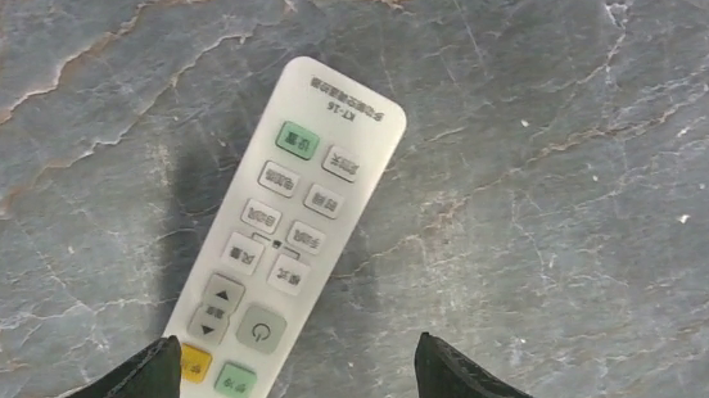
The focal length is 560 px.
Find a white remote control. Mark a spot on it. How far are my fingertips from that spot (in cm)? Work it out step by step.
Where the fingertips would meet: pixel (298, 354), depth ≈ 14.9 cm
White remote control: pixel (330, 130), depth ≈ 14.4 cm
Forward = object depth - fingertip depth = 14.4 - 14.9 = -0.5 cm
Right of the fingertips ≈ 0.8 cm
Down from the fingertips ≈ -5.9 cm
Straight-line distance = √(forward² + right² + down²) = √((-0.5)² + 0.8² + (-5.9)²) = 6.0 cm
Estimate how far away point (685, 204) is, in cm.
17.5
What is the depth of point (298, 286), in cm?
15.4
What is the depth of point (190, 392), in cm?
16.2
